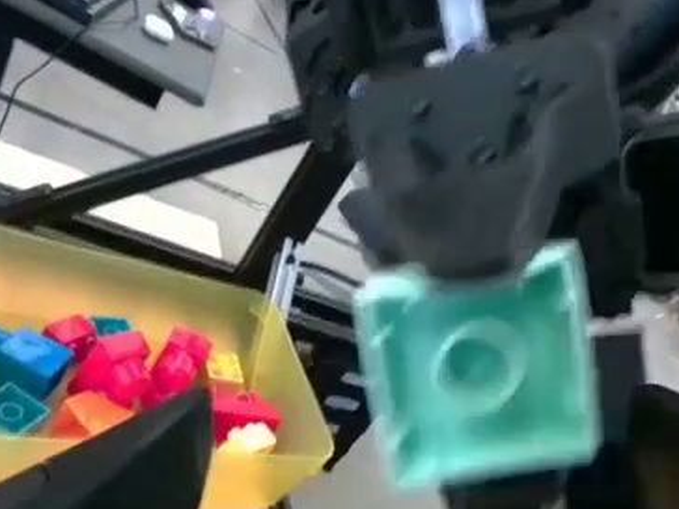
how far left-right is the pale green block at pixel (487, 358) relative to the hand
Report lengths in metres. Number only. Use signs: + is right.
0.008

